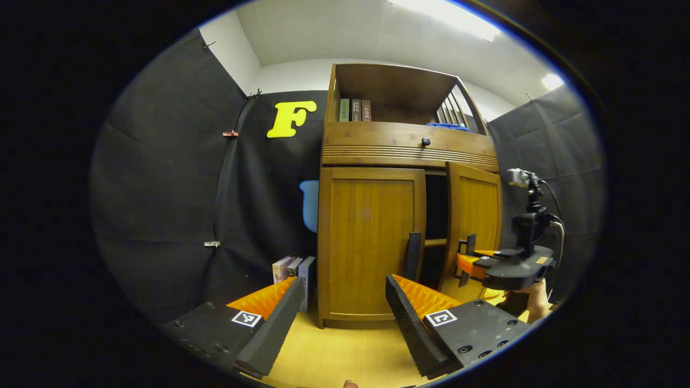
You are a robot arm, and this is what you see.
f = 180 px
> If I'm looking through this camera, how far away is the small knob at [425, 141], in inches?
around 16.5 in
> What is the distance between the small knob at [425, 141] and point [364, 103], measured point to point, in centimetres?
around 45.9 cm
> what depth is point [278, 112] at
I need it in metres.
around 0.939 m
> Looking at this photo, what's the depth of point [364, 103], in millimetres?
around 709 mm
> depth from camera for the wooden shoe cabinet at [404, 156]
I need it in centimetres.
around 44.2 cm
